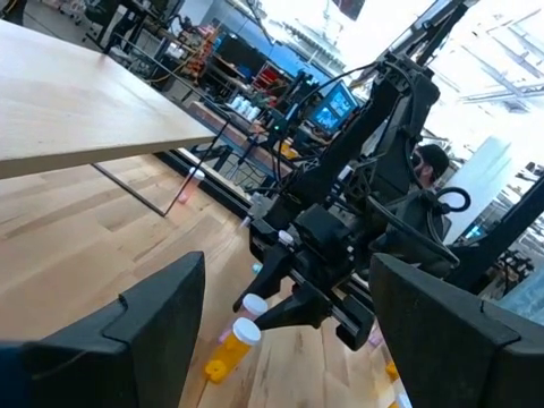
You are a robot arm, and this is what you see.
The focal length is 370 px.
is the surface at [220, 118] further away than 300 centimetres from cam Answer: no
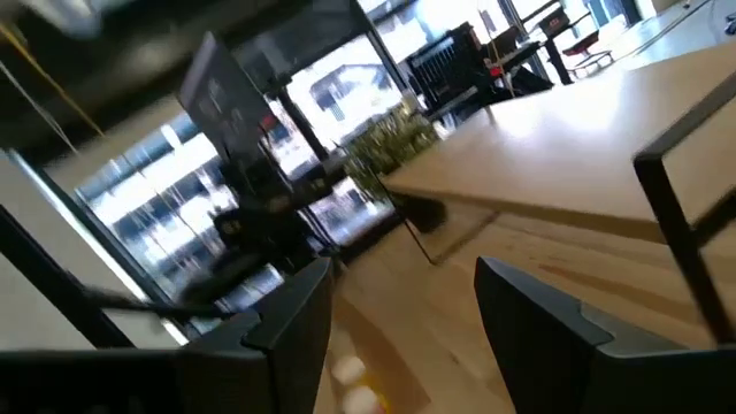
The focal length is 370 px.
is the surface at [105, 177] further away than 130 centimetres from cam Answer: yes
